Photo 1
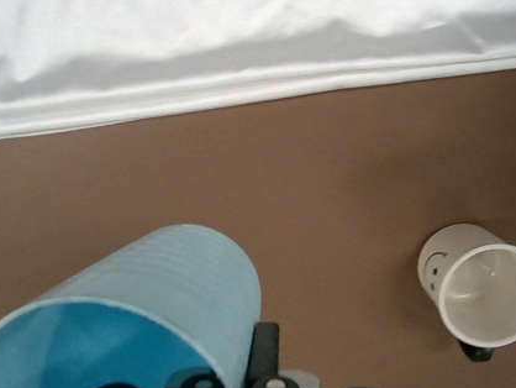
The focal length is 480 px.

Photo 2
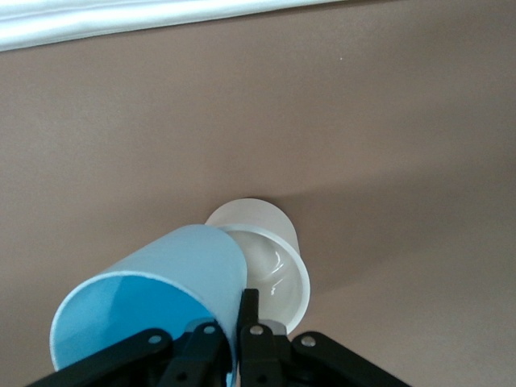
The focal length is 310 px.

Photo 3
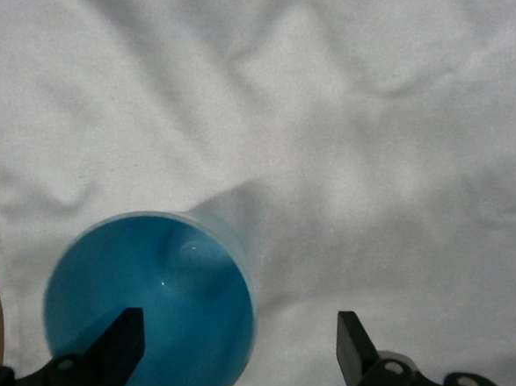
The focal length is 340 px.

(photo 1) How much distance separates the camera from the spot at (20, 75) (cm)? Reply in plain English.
The z-distance from the camera to the spot at (20, 75) is 46.0cm.
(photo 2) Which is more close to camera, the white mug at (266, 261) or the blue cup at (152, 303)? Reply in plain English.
Of the white mug at (266, 261) and the blue cup at (152, 303), the camera is closer to the blue cup.
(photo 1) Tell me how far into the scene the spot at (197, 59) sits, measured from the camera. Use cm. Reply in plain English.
The spot at (197, 59) is at a depth of 44.8cm.
